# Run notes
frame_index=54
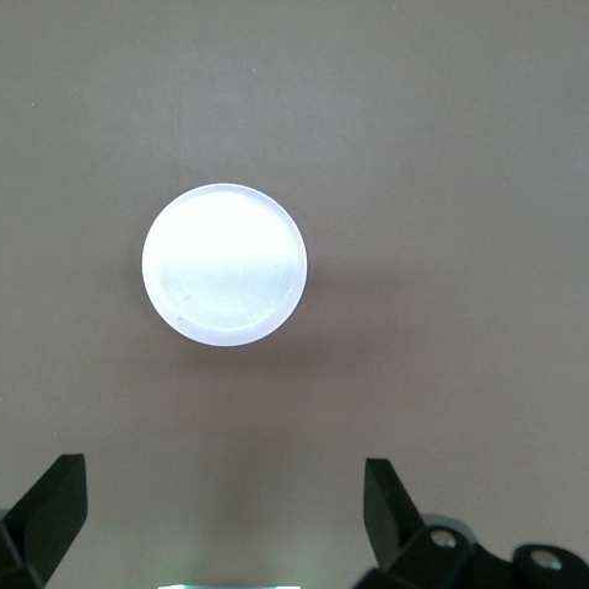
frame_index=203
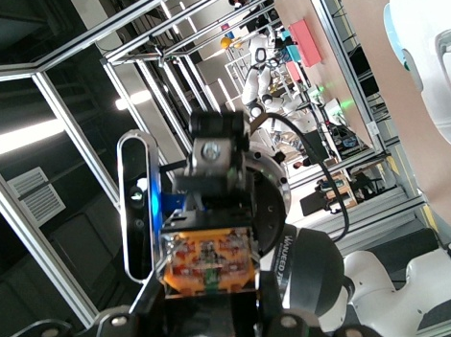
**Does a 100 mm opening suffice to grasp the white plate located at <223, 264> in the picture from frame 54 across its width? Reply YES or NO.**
NO.

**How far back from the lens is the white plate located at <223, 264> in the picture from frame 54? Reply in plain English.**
546 mm, roughly.

